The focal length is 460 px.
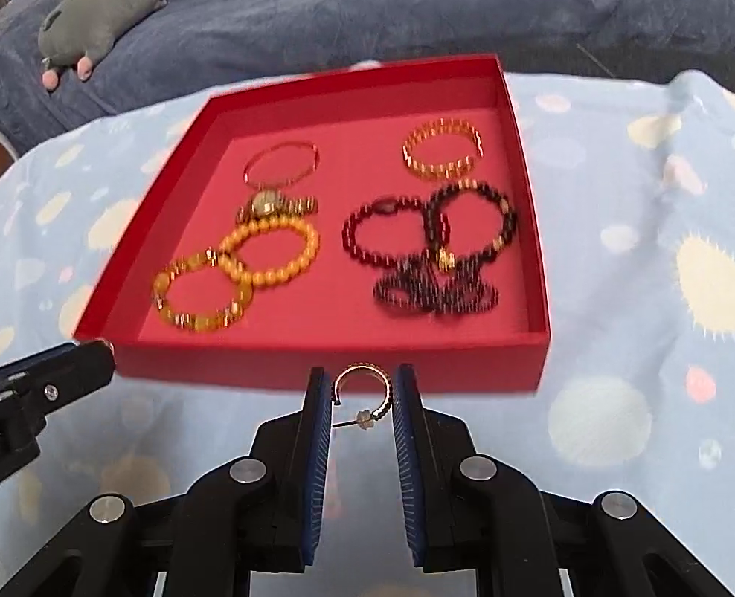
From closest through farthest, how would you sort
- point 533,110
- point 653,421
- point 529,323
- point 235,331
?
point 653,421, point 529,323, point 235,331, point 533,110

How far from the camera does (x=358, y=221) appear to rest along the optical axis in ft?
0.95

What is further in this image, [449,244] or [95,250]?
[95,250]

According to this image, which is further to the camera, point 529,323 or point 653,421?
point 529,323

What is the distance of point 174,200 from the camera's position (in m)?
0.31

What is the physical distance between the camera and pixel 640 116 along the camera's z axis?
11.77 inches

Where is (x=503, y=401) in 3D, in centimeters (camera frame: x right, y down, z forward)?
(6.2, 4.7, 20.2)

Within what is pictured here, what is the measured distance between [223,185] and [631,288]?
29.9 cm

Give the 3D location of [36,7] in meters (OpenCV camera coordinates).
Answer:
(-0.985, -0.843, 0.893)

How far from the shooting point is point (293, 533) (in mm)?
66

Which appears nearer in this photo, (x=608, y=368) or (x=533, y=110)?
(x=608, y=368)

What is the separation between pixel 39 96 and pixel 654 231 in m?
1.31

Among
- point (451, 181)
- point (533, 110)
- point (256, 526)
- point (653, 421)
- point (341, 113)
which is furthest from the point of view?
point (341, 113)

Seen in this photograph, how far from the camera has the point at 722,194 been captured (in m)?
0.24

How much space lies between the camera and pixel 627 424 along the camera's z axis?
6.93 inches

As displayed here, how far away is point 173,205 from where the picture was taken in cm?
31.2

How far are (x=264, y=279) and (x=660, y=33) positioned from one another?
0.87m

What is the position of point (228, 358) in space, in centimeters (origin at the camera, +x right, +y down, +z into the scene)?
(-6.4, 2.8, 20.5)

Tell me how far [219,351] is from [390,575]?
0.12 metres

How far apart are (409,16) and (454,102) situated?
1.753ft

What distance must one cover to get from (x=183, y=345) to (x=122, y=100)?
3.169 feet

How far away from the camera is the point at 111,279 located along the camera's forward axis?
0.25 metres

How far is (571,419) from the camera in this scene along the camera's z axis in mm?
187
